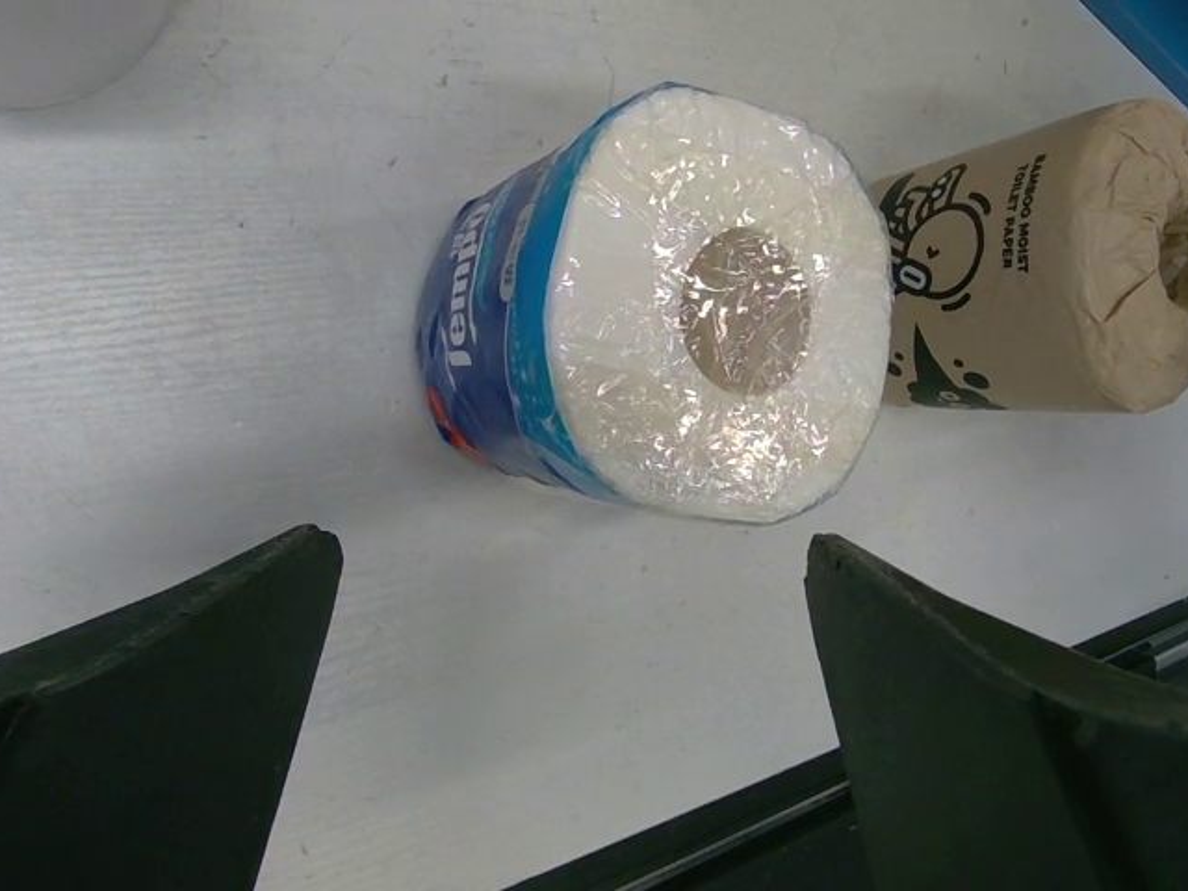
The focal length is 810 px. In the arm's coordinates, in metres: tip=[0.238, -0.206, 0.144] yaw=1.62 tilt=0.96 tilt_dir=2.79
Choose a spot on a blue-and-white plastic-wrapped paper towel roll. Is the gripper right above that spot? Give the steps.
Blue-and-white plastic-wrapped paper towel roll: pixel (656, 301)
Going straight down, the gripper lands at: (384, 495)
Gap right in the image ≈ 0.034 m
Gap up in the image ≈ 0.051 m
Image right, in the arm's axes = (cos(yaw), sin(yaw)) = (cos(1.62), sin(1.62)) = (-0.049, 0.999)
Image up, in the arm's axes = (-sin(yaw), cos(yaw)) = (-0.999, -0.049)
Move = gap right × image right + gap up × image up = 0.034 × (-0.049, 0.999) + 0.051 × (-0.999, -0.049) = (-0.053, 0.031) m
New position = tip + move = (0.238, -0.206) + (-0.053, 0.031) = (0.185, -0.175) m
Distance to move = √((-0.053)² + 0.031²) = 0.061 m
Lined up (within 0.02 m)? 0.061 ≥ 0.02, so no
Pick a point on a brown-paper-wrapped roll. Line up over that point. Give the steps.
Brown-paper-wrapped roll: pixel (1066, 232)
Going straight down, the gripper lands at: (384, 495)
Gap right in the image ≈ 0.180 m
Gap up in the image ≈ 0.085 m
Image right, in the arm's axes = (cos(yaw), sin(yaw)) = (cos(1.62), sin(1.62)) = (-0.049, 0.999)
Image up, in the arm's axes = (-sin(yaw), cos(yaw)) = (-0.999, -0.049)
Move = gap right × image right + gap up × image up = 0.180 × (-0.049, 0.999) + 0.085 × (-0.999, -0.049) = (-0.094, 0.176) m
New position = tip + move = (0.238, -0.206) + (-0.094, 0.176) = (0.144, -0.030) m
Distance to move = √((-0.094)² + 0.176²) = 0.200 m
Lined up before the move (within 0.02 m)? 0.200 ≥ 0.02, so no
